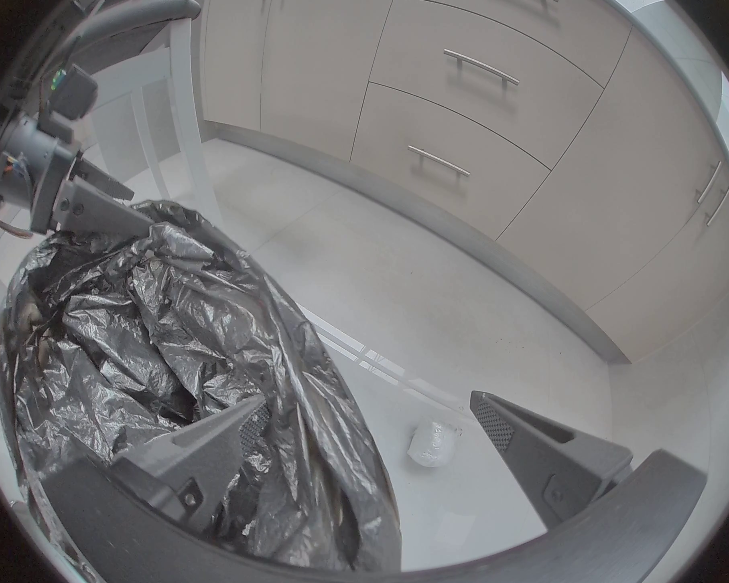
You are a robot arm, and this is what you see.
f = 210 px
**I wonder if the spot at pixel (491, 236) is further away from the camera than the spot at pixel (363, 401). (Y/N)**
Y.

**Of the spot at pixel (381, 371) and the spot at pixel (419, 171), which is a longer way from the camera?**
The spot at pixel (419, 171).

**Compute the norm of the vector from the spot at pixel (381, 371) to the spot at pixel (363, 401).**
6.0 cm.

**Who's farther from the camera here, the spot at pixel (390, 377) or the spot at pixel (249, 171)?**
The spot at pixel (249, 171).

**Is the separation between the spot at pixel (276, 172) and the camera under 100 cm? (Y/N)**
Y.

